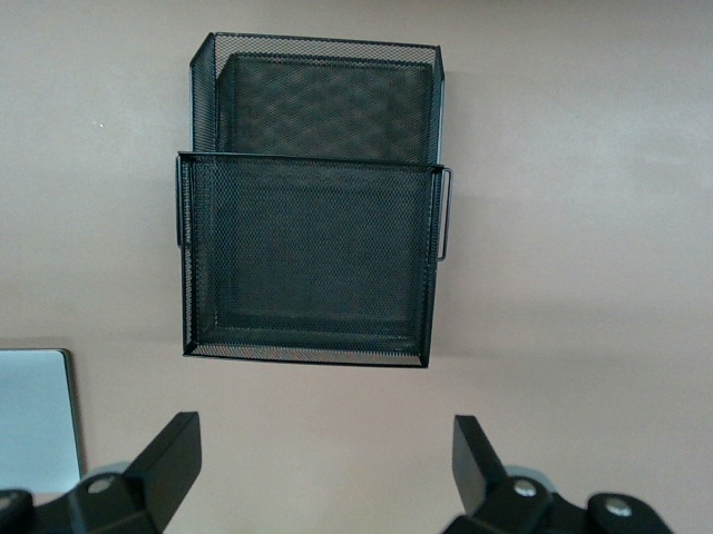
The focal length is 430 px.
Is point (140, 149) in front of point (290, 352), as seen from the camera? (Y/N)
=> N.
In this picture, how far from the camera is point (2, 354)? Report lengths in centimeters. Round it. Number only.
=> 58
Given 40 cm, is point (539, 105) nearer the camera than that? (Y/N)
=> N.
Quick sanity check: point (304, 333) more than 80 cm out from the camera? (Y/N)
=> N.
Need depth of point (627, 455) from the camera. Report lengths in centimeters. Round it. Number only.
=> 61
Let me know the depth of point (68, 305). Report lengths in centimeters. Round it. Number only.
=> 57
